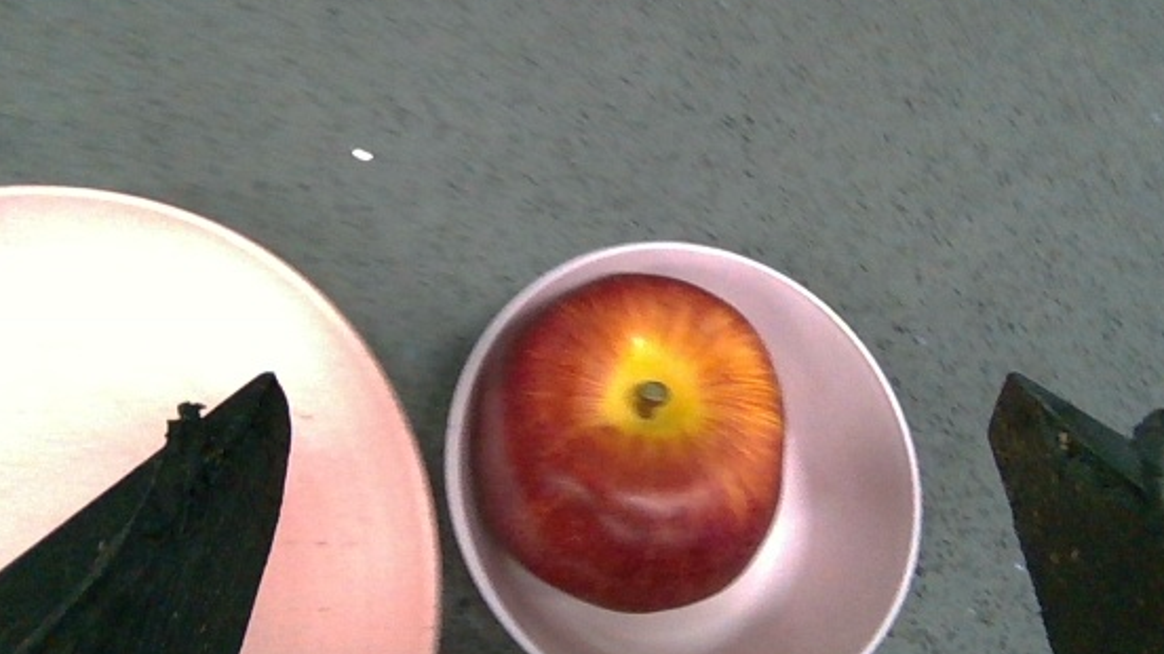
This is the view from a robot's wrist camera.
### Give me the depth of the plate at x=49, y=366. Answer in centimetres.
around 23.7 cm

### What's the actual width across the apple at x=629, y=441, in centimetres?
around 7.0 cm

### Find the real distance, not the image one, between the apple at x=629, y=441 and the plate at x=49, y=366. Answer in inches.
around 6.6 in

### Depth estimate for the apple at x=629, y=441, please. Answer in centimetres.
around 18.2 cm

